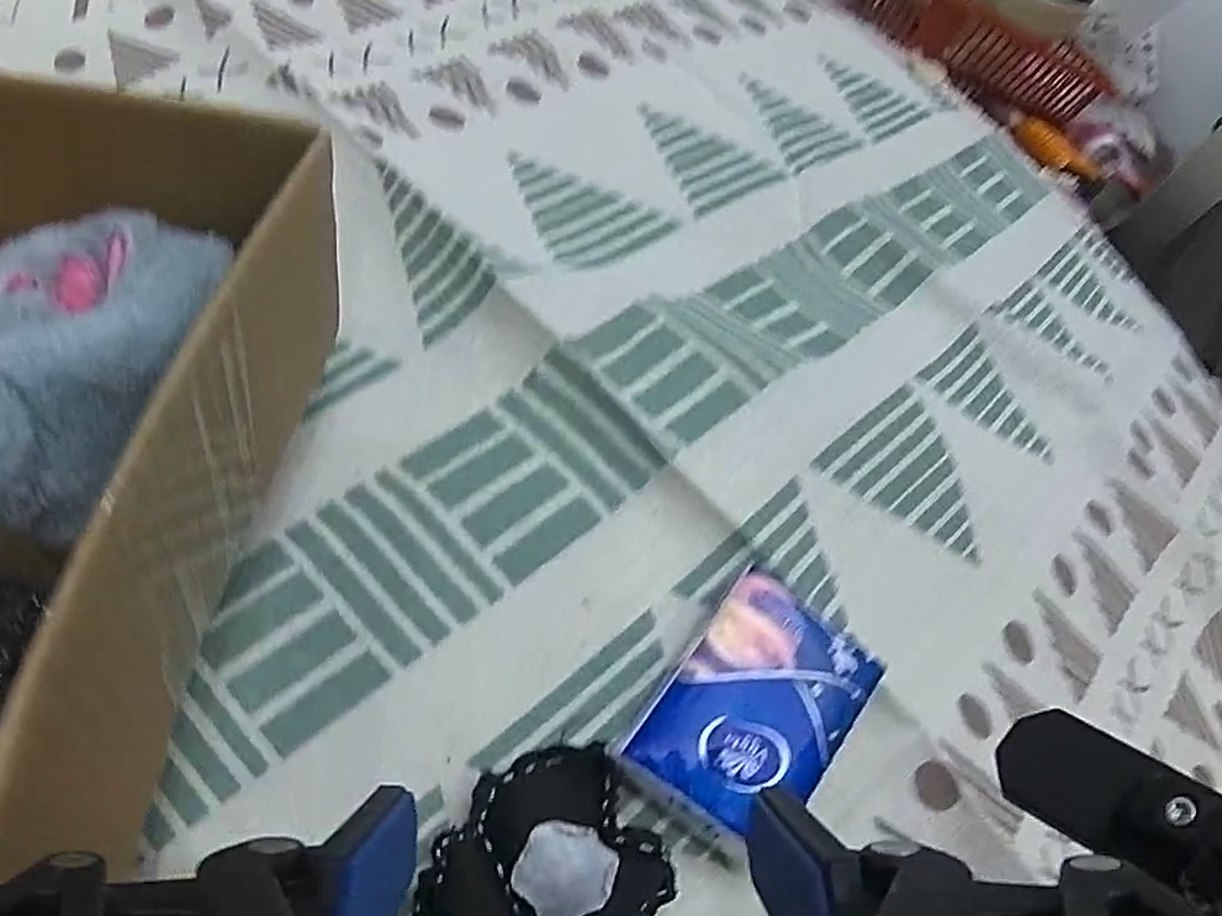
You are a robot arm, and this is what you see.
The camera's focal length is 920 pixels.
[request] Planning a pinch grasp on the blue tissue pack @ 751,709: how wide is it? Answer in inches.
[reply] approximately 2.0 in
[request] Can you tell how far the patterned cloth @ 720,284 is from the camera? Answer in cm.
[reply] approximately 35.6 cm
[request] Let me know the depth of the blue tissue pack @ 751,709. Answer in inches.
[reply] approximately 9.5 in
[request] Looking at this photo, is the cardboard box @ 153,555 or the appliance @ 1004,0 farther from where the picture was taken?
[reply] the appliance
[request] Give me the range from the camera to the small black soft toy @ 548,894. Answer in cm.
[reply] approximately 21.5 cm
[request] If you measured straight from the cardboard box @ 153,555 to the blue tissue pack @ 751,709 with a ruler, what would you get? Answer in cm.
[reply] approximately 15.5 cm
